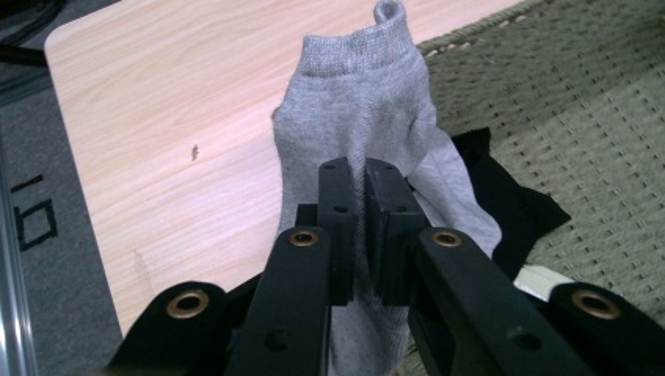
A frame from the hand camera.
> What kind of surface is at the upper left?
It is a light wood-grain tabletop with a rounded corner, above a gray floor.
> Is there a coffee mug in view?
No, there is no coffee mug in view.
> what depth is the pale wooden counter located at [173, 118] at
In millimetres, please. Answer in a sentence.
The pale wooden counter located at [173, 118] sits 339 millimetres from the camera.
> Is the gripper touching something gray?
Yes, its jaws are around a gray sock.
